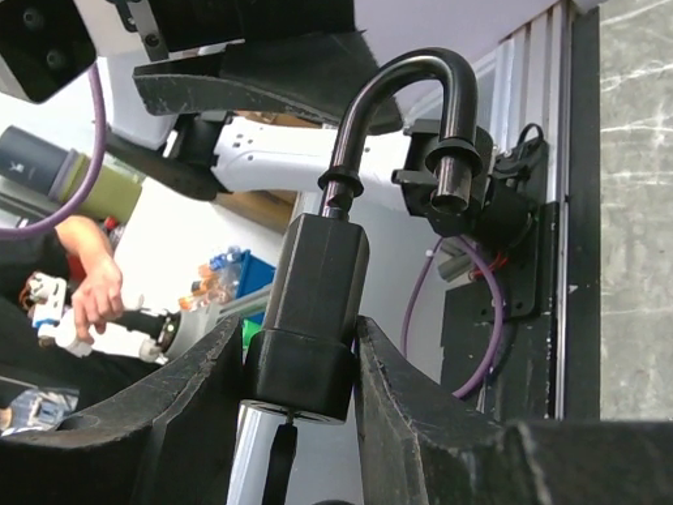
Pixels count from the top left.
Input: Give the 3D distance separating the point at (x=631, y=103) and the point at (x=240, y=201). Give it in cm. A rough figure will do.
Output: 221 cm.
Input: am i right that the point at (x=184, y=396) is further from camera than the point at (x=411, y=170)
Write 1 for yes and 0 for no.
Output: 0
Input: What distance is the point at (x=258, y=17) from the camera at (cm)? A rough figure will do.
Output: 21 cm.
